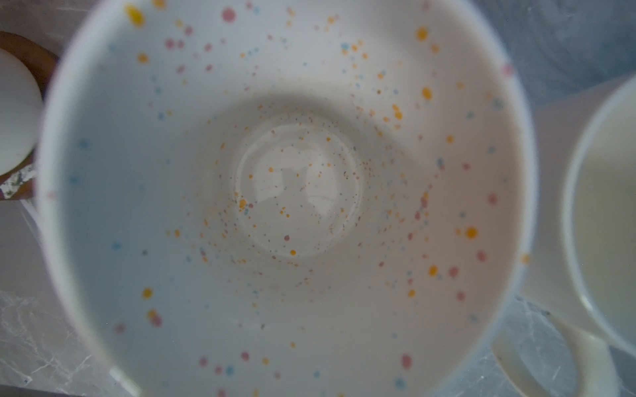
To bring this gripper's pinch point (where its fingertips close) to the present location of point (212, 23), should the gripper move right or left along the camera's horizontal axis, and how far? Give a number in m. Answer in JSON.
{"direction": "left", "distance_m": 0.019}

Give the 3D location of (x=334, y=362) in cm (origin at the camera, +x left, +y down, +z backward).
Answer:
(-0.7, 4.3, -6.0)

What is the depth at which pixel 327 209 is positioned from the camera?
0.428 feet

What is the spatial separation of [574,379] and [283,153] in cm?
26.9

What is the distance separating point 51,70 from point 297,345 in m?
0.232

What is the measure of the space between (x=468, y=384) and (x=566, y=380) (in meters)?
0.076

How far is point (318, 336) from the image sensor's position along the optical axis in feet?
0.244

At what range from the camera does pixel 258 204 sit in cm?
12.8

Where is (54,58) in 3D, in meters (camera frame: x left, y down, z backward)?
(0.182, -0.089, -0.159)

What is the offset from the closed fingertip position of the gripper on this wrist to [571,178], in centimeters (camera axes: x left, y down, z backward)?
(-7.0, -5.4, 3.6)

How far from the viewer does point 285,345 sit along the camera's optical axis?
6.6 cm

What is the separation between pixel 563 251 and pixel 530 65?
18.6cm

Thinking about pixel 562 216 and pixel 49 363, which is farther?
pixel 49 363

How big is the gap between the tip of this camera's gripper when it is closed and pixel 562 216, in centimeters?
8.9

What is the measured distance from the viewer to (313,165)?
12.9 centimetres

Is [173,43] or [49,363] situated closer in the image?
[173,43]

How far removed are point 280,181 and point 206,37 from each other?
0.282ft

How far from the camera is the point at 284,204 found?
0.427ft

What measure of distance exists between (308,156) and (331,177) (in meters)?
0.017

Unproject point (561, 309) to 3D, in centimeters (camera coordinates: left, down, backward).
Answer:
(-7.8, 3.4, -6.9)

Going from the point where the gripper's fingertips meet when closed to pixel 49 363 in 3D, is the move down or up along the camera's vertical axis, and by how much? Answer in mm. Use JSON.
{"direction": "down", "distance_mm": 68}

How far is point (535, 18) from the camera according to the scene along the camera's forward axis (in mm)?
173

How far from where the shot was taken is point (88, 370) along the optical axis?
0.540 ft

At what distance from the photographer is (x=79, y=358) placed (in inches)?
6.48
